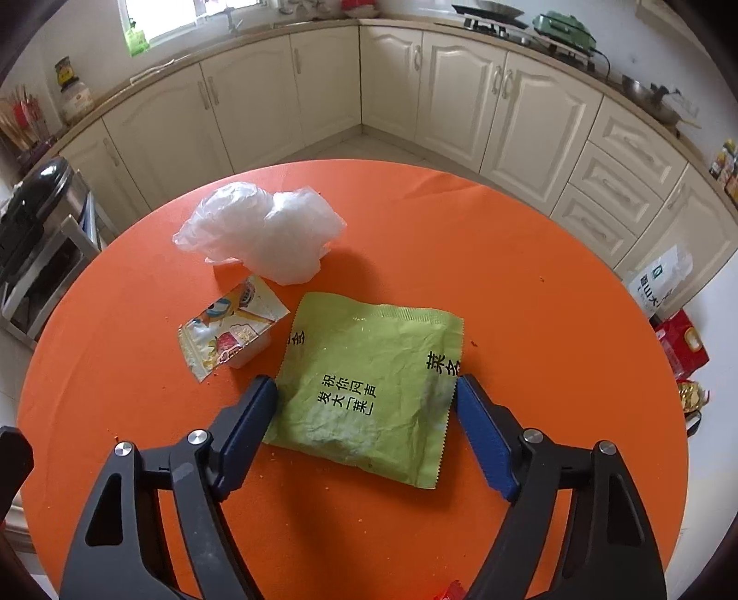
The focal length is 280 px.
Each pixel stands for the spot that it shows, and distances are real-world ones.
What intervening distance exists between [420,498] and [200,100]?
49.29 inches

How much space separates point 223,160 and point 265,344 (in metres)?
1.24

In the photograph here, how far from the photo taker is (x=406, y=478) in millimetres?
89

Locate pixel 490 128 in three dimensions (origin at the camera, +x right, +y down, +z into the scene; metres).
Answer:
(0.543, -0.739, 0.946)

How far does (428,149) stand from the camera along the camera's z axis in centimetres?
126.5

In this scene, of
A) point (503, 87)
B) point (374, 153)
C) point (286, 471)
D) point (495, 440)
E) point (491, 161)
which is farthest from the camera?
point (374, 153)

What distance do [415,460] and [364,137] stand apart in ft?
5.62

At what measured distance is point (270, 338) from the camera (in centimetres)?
12.5

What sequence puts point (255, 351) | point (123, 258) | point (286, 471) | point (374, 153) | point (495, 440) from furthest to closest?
1. point (374, 153)
2. point (123, 258)
3. point (255, 351)
4. point (286, 471)
5. point (495, 440)

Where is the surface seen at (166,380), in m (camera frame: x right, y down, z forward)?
(-0.100, 0.039, 0.117)

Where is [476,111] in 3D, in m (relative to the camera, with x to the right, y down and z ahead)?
(0.484, -0.810, 0.933)

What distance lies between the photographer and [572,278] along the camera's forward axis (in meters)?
0.14

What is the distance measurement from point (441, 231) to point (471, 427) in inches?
4.42

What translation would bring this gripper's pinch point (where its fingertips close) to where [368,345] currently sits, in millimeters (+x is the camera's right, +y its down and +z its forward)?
(1, -20, -16)

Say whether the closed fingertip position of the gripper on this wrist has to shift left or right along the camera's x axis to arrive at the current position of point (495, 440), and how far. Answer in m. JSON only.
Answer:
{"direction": "right", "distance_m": 0.040}

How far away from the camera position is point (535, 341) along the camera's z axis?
0.12m

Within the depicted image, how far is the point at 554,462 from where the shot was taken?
2.25 inches

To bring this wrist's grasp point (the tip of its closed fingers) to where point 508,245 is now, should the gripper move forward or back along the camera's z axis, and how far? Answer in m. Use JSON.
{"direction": "forward", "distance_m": 0.026}

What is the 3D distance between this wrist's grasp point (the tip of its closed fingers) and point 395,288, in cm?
4.8

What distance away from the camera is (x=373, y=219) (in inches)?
6.54

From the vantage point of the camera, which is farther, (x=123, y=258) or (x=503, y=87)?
(x=503, y=87)

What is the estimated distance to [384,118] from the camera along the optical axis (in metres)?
1.30

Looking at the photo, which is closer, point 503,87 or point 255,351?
point 255,351

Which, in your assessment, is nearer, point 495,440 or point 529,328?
point 495,440

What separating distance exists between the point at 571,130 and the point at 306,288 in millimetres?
1146

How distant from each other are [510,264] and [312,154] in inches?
58.18

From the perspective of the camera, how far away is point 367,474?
0.10 metres
